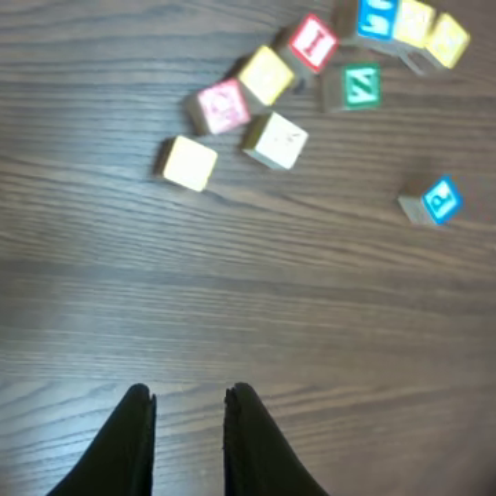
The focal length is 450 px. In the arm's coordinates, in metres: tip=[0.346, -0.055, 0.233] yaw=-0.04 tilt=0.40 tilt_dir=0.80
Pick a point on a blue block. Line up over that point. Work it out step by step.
Blue block: pixel (376, 21)
Going straight down, the gripper lands at: (92, 242)
Error right in the picture ≈ 0.202 m
Error up in the picture ≈ 0.160 m
Picture right, in the arm's axes = (cos(yaw), sin(yaw)) = (cos(-0.04), sin(-0.04)) = (0.999, -0.040)
Picture up, in the arm's axes = (-sin(yaw), cos(yaw)) = (0.040, 0.999)
Move = error right × picture right + error up × picture up = 0.202 × (0.999, -0.040) + 0.160 × (0.040, 0.999) = (0.208, 0.152) m
Goal = tip + move = (0.346, -0.055) + (0.208, 0.152) = (0.554, 0.097) m
Length of the move = √(0.208² + 0.152²) = 0.258 m
Lined up before the move (within 0.02 m)? 0.258 ≥ 0.02, so no
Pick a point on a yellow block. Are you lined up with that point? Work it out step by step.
Yellow block: pixel (266, 77)
Going straight down, the gripper lands at: (92, 242)
Error right in the picture ≈ 0.117 m
Error up in the picture ≈ 0.115 m
Picture right, in the arm's axes = (cos(yaw), sin(yaw)) = (cos(-0.04), sin(-0.04)) = (0.999, -0.040)
Picture up, in the arm's axes = (-sin(yaw), cos(yaw)) = (0.040, 0.999)
Move = error right × picture right + error up × picture up = 0.117 × (0.999, -0.040) + 0.115 × (0.040, 0.999) = (0.121, 0.110) m
Goal = tip + move = (0.346, -0.055) + (0.121, 0.110) = (0.467, 0.055) m
Length of the move = √(0.121² + 0.110²) = 0.164 m
Lined up (within 0.02 m)? 0.164 ≥ 0.02, so no
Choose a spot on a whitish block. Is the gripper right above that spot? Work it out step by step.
Whitish block: pixel (274, 142)
Going straight down, the gripper lands at: (92, 242)
Error right in the picture ≈ 0.126 m
Error up in the picture ≈ 0.072 m
Picture right, in the arm's axes = (cos(yaw), sin(yaw)) = (cos(-0.04), sin(-0.04)) = (0.999, -0.040)
Picture up, in the arm's axes = (-sin(yaw), cos(yaw)) = (0.040, 0.999)
Move = error right × picture right + error up × picture up = 0.126 × (0.999, -0.040) + 0.072 × (0.040, 0.999) = (0.129, 0.067) m
Goal = tip + move = (0.346, -0.055) + (0.129, 0.067) = (0.475, 0.012) m
Length of the move = √(0.129² + 0.067²) = 0.145 m
Lined up (within 0.02 m)? 0.145 ≥ 0.02, so no
